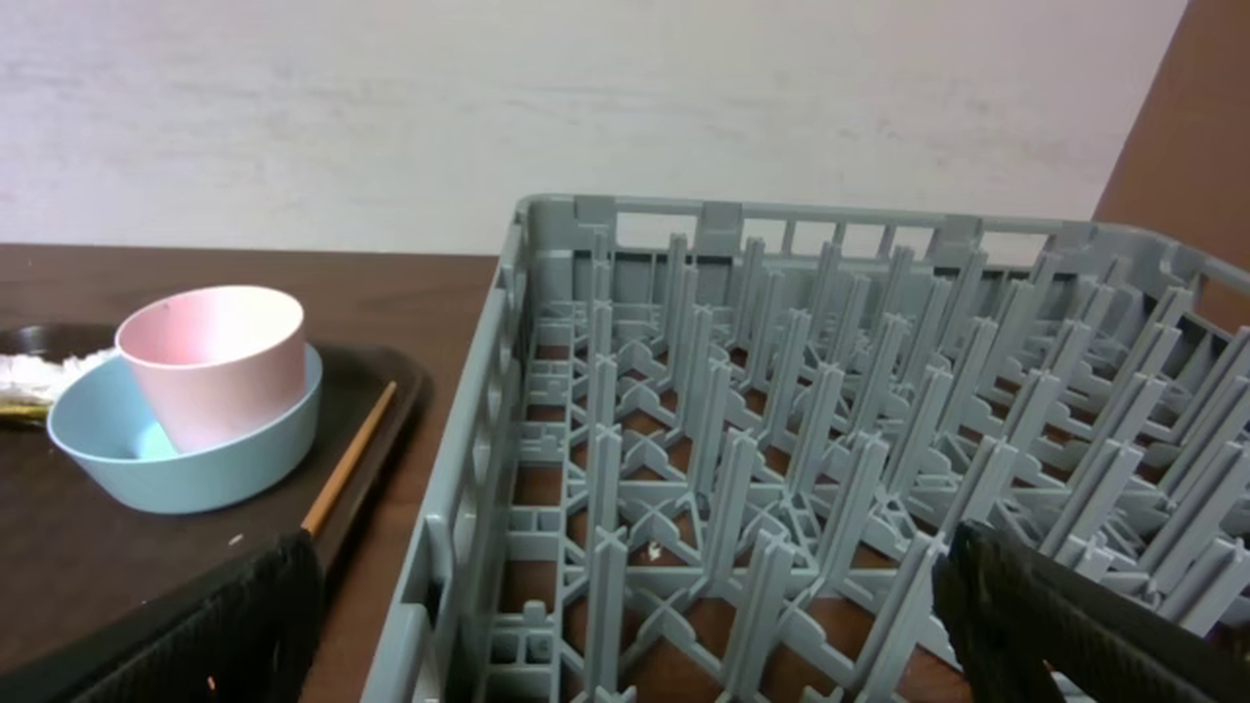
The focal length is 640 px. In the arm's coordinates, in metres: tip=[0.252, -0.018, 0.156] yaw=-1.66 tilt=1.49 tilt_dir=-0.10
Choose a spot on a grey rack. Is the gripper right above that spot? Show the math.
Grey rack: pixel (795, 459)
Spot straight below the gripper: below the image
Offset right in the image ≈ 0.095 m
Offset up in the image ≈ 0.188 m
Image right, in the arm's axes = (cos(yaw), sin(yaw)) = (cos(-1.66), sin(-1.66)) = (-0.089, -0.996)
Image up, in the arm's axes = (-sin(yaw), cos(yaw)) = (0.996, -0.089)
Move = offset right * image right + offset up * image up = 0.095 * (-0.089, -0.996) + 0.188 * (0.996, -0.089) = (0.179, -0.111) m
New position = tip + move = (0.252, -0.018) + (0.179, -0.111) = (0.431, -0.129) m
Length of the move = sqrt(0.179^2 + (-0.111)^2) = 0.211 m
Lined up (within 0.02 m)? 0.211 >= 0.02, so no
